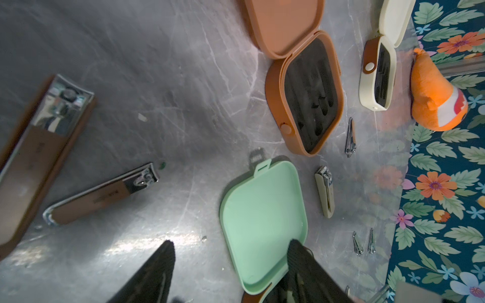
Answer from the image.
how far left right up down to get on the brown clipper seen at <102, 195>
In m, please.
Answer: 0.075 m to the left; 0.025 m up
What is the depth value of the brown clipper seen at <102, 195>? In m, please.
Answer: ~0.096 m
